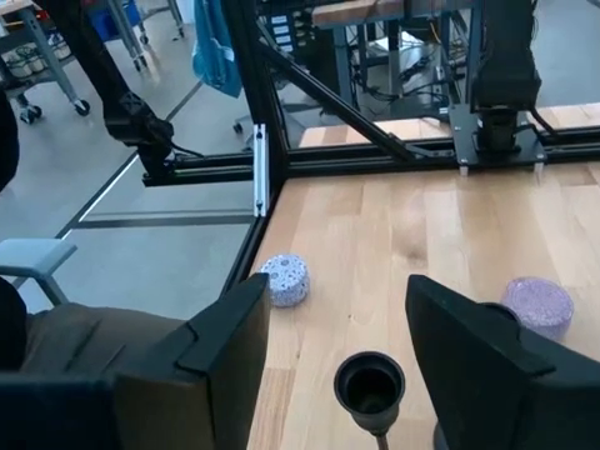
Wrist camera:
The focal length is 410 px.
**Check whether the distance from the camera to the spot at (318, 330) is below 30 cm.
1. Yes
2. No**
2.

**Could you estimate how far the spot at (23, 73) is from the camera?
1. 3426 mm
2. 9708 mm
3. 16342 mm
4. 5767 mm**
1.

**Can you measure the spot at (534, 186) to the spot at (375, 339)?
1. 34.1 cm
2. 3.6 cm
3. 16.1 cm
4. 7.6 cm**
1.

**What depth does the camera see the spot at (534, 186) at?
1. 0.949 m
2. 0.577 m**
2.

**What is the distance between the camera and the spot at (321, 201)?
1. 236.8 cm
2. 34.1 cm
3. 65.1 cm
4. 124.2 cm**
3.

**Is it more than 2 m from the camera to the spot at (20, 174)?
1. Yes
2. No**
1.

